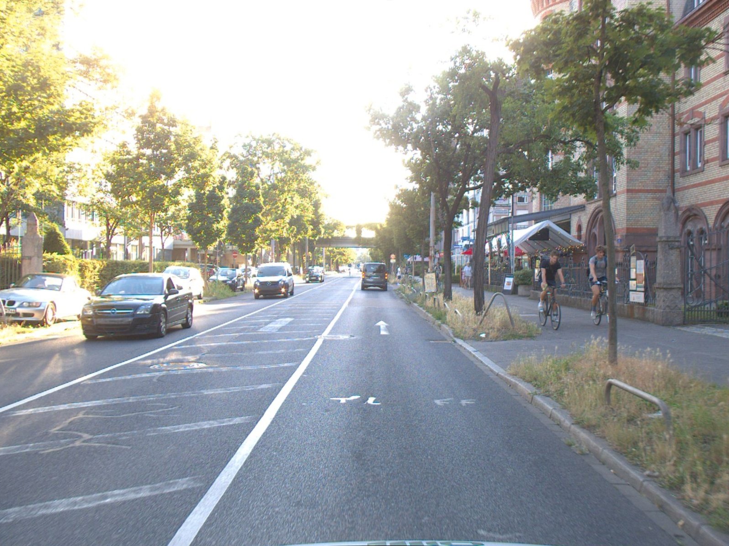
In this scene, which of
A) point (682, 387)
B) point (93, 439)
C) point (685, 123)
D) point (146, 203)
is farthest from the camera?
point (146, 203)

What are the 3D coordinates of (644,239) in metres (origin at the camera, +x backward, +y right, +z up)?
(-30.63, 11.76, 1.37)

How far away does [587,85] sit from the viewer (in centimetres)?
1016

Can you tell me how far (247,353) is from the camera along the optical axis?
1344 centimetres

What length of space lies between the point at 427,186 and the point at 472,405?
77.4 ft

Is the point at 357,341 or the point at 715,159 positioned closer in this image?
the point at 357,341

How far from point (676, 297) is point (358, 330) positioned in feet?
25.3

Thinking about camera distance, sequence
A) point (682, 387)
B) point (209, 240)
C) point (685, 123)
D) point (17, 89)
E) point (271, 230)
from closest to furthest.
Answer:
point (682, 387) < point (685, 123) < point (17, 89) < point (209, 240) < point (271, 230)

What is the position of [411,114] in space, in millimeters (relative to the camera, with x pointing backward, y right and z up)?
(-26202, 1682, 5403)

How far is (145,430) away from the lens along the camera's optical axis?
22.6 ft

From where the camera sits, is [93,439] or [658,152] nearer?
[93,439]

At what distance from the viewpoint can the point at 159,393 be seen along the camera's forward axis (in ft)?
29.2

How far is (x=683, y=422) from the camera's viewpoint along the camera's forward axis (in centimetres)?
576

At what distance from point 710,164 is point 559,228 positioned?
18339 mm

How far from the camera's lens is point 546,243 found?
43.0m

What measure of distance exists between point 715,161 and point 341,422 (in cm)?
2468

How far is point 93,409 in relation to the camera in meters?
7.92

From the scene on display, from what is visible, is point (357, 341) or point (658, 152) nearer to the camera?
point (357, 341)

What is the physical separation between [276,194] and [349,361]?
190ft

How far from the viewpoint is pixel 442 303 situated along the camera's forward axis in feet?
89.3

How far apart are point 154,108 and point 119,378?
2253 cm

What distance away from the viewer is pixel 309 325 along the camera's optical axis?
20.6 metres

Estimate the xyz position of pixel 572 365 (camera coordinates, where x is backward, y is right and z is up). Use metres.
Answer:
(-9.79, 2.80, -1.19)
